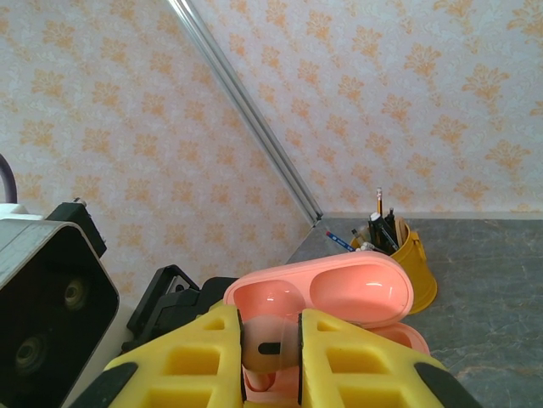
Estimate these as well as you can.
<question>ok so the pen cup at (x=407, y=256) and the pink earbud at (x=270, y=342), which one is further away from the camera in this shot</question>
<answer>The pen cup.</answer>
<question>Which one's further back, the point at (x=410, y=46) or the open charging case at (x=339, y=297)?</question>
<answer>The point at (x=410, y=46).</answer>
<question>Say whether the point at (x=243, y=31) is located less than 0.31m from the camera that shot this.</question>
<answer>No.</answer>
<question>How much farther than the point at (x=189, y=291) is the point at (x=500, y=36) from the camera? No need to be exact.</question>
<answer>About 0.28m.</answer>
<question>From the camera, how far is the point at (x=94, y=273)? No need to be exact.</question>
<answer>About 0.10m.</answer>
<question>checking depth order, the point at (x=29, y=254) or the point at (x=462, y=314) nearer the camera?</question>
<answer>The point at (x=29, y=254).</answer>
